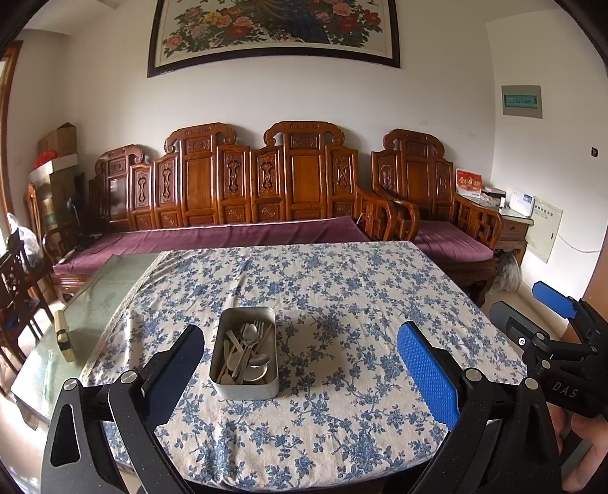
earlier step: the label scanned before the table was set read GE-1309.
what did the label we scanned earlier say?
the label said GE-1309.

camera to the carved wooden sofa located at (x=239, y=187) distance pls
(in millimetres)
The carved wooden sofa located at (x=239, y=187) sits about 1494 millimetres away.

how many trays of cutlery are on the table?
there's just one tray of cutlery.

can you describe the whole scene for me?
it's a living room with carved wooden seating along a white wall and a table in front covered in a floral cloth. a grey tray of cutlery sits on the table, and black gripper arms with blue pads reach in from the bottom and right. there are boxes stacked on the left and a small side table with things on it on the right.

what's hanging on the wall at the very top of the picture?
a framed flower painting

